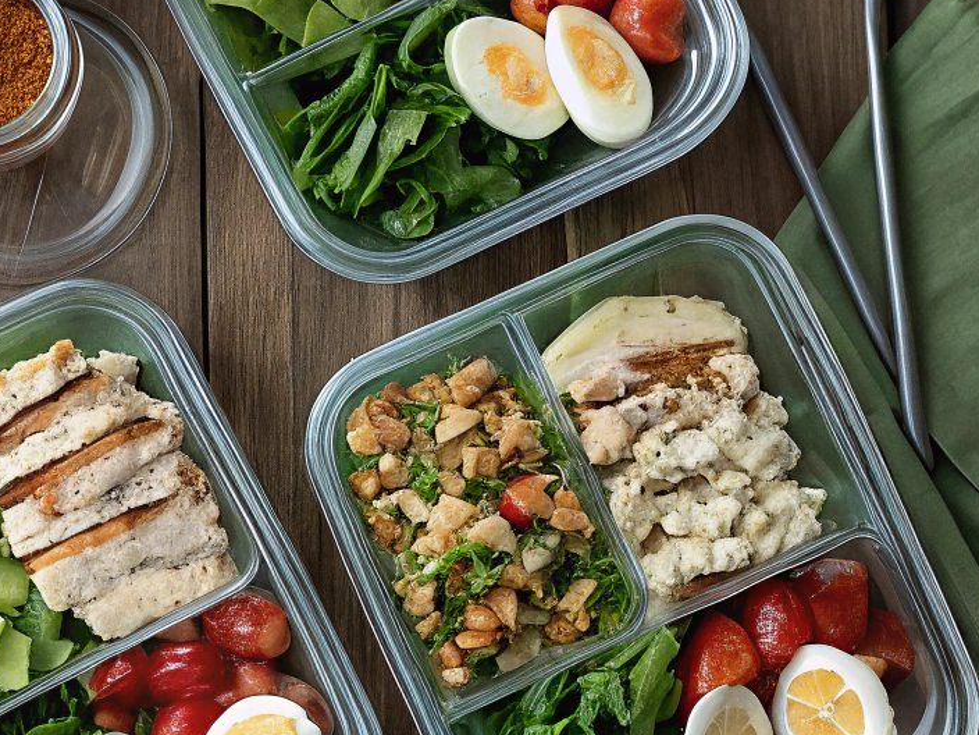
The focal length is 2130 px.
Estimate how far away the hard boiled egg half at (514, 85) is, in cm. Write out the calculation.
Edge pixels: (482, 16), (524, 139)
Actual size ~ 4.7 cm
Size in pixels = sqrt((524 - 482)**2 + (139 - 16)**2) = 130 px
Distance = focal length * actual size / size in pixels = 2130 * 4.7 / 130 = 77.0 cm
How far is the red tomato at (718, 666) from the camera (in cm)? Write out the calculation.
Edge pixels: (678, 714), (760, 657)
Actual size ~ 3.6 cm
Size in pixels = sqrt((760 - 678)**2 + (714 - 657)**2) = 100 px
Distance = focal length * actual size / size in pixels = 2130 * 3.6 / 100 = 76.7 cm
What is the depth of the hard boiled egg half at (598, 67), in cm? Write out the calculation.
Edge pixels: (563, 5), (630, 142)
Actual size ~ 5.5 cm
Size in pixels = sqrt((630 - 563)**2 + (142 - 5)**2) = 153 px
Distance = focal length * actual size / size in pixels = 2130 * 5.5 / 153 = 76.6 cm
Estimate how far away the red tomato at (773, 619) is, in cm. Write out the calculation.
Edge pixels: (755, 585), (790, 660)
Actual size ~ 3.0 cm
Size in pixels = sqrt((790 - 755)**2 + (660 - 585)**2) = 83 px
Distance = focal length * actual size / size in pixels = 2130 * 3.0 / 83 = 77.0 cm
